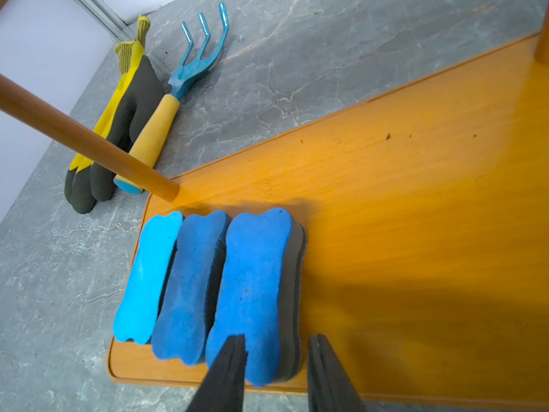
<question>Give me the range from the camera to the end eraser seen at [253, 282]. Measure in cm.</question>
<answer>11.7 centimetres</answer>
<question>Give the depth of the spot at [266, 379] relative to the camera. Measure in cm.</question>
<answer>10.1 centimetres</answer>
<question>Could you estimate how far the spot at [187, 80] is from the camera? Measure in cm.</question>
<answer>28.7 centimetres</answer>
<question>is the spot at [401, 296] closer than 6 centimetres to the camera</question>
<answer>no</answer>
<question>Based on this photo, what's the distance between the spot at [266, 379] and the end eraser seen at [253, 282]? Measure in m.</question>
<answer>0.034 metres</answer>
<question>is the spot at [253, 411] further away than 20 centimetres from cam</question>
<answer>no</answer>
